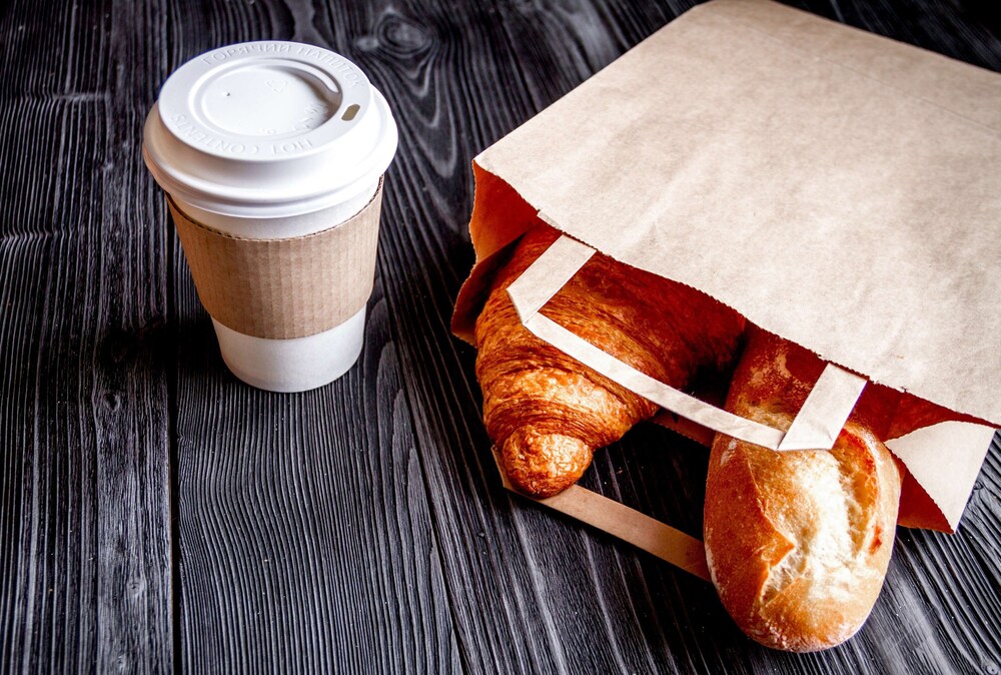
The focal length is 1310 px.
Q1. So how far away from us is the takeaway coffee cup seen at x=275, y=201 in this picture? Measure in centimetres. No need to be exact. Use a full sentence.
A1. The estimated depth of the takeaway coffee cup seen at x=275, y=201 from the camera is 46 cm.

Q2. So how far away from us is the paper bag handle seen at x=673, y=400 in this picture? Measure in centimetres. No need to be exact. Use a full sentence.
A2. The estimated depth of the paper bag handle seen at x=673, y=400 from the camera is 48 cm.

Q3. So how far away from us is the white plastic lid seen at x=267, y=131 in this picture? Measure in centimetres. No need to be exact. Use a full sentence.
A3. The estimated depth of the white plastic lid seen at x=267, y=131 from the camera is 47 cm.

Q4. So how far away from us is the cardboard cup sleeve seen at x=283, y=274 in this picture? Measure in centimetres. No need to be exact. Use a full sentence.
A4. The estimated depth of the cardboard cup sleeve seen at x=283, y=274 from the camera is 50 cm.

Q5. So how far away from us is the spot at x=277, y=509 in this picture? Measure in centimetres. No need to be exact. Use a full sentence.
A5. The estimated depth of the spot at x=277, y=509 from the camera is 53 cm.

